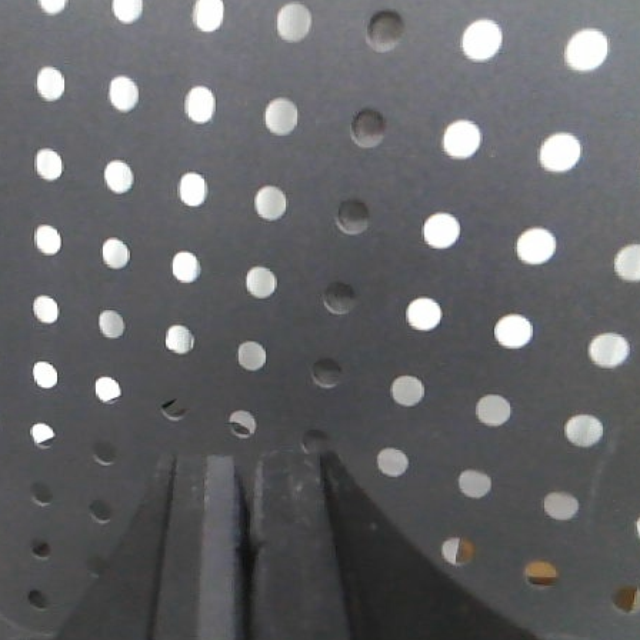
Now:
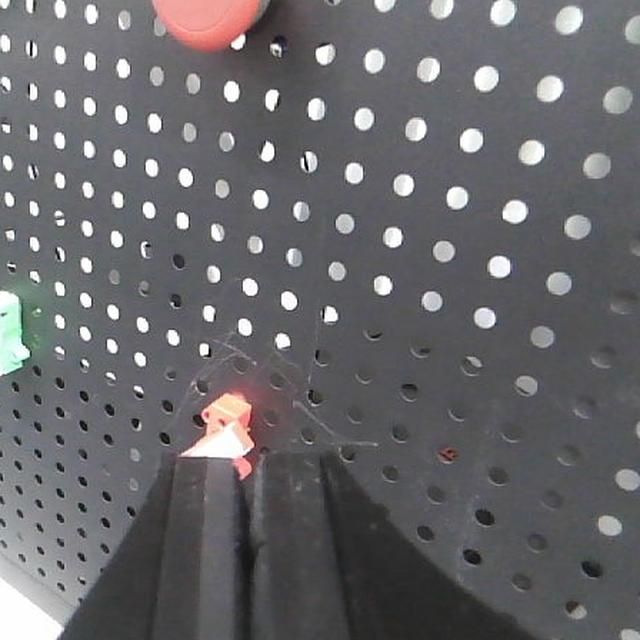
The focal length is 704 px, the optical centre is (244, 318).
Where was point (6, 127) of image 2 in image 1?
out of view
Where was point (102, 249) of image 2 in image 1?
out of view
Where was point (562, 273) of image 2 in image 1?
[243, 410]
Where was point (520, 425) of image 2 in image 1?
hidden
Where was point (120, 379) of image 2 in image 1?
out of view
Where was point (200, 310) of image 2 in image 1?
out of view
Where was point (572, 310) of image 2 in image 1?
[261, 454]
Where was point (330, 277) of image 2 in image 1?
out of view
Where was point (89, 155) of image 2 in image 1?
out of view
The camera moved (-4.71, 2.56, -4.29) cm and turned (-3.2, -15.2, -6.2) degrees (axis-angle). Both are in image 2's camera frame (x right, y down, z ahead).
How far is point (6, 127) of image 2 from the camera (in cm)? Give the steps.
Match in image 1: out of view, so can't triangulate
Estimated depth: about 29.9 cm
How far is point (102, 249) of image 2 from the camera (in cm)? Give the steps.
Match in image 1: out of view, so can't triangulate
Estimated depth: about 28.4 cm
